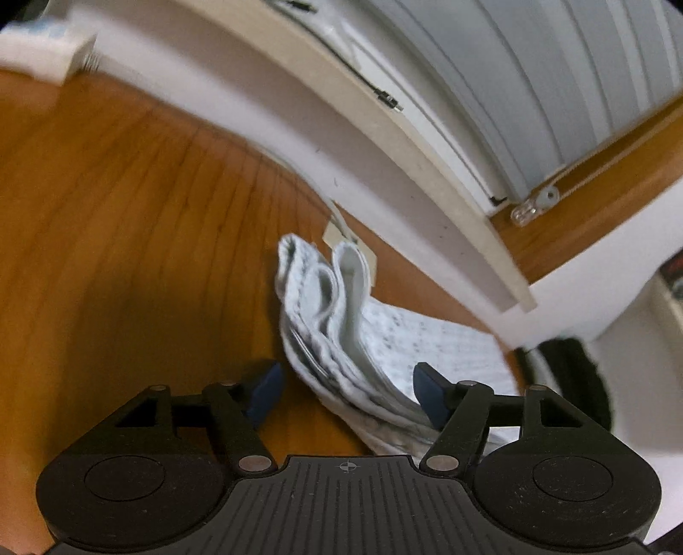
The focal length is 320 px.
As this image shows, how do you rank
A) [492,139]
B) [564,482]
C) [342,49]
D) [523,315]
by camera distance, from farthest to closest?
[523,315], [492,139], [342,49], [564,482]

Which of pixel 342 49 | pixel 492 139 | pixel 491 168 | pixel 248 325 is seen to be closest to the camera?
pixel 248 325

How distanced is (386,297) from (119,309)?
0.809 feet

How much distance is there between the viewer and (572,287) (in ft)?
1.732

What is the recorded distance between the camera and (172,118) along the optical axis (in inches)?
7.90

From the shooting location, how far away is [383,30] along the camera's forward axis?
0.257m

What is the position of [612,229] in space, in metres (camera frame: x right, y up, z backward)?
(0.435, 0.094, -0.384)

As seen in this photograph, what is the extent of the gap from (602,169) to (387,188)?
36.9 cm

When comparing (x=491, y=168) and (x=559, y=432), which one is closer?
(x=559, y=432)

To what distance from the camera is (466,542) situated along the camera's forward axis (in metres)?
0.037

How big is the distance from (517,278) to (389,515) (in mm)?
449

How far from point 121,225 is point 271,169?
16.8 cm

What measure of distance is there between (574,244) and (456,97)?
298mm

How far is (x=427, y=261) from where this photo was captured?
43.1 cm

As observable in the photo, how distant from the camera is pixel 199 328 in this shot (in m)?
0.147

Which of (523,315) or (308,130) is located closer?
(308,130)

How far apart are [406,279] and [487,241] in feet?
0.364

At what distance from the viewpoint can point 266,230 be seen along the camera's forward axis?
22.7 cm

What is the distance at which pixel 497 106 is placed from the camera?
325mm

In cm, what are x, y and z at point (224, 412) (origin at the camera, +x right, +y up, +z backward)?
(-3.4, -3.4, -7.7)

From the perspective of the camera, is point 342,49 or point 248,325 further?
point 342,49

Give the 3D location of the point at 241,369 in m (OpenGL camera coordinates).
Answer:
(-0.055, -0.042, -0.153)

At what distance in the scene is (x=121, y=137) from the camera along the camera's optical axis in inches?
6.05
